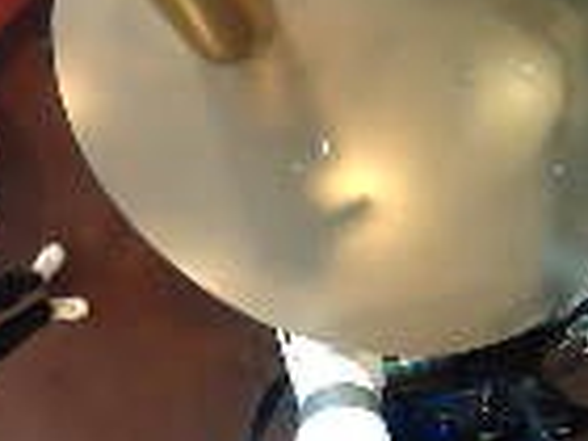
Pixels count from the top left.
Q1. distance from camera to point (x=254, y=132)? No need to be exact.
A1. 32 cm.

Q2. distance from camera to point (x=422, y=224)? No need to be exact.
A2. 34 cm.

Q3. distance from camera to point (x=342, y=178)? No need to be exact.
A3. 33 cm.

Q4. distance from camera to point (x=161, y=35)? No need to be exact.
A4. 31 cm.

Q5. distance from camera to point (x=380, y=346)? No need to be exact.
A5. 36 cm.

